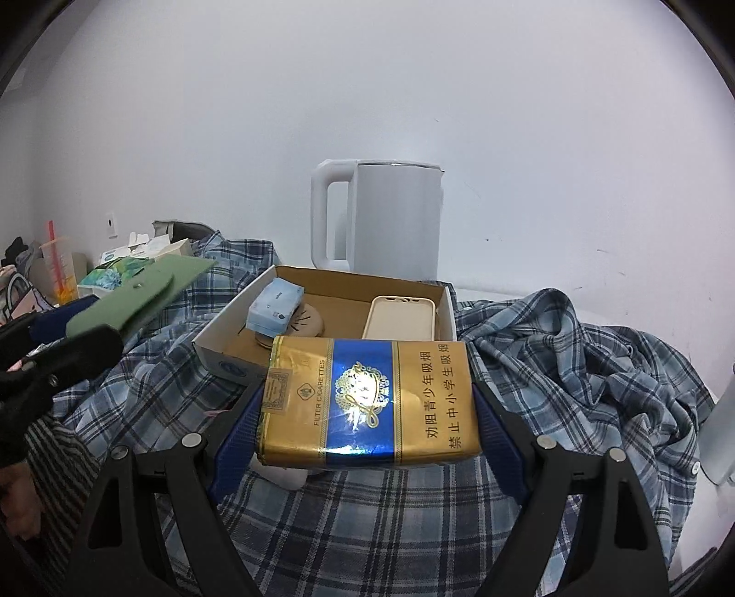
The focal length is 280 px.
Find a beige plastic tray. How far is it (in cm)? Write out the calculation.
Position in the image: (394, 318)
Edge pixels: (368, 317), (434, 320)
Span in the image = √((434 - 368)² + (320 - 317)²) = 66 px
Real span ≈ 7.3 cm
Distance = focal length · real span / span in the image = 280 · 7.3 / 66 = 31.0 cm
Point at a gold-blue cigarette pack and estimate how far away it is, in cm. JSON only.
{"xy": [340, 402], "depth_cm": 10.1}
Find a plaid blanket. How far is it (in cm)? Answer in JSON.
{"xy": [356, 533], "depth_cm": 13.2}
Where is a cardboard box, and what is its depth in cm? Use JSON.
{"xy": [340, 301], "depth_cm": 37.4}
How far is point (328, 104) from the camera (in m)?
0.405
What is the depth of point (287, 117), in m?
0.427
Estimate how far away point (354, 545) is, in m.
0.124
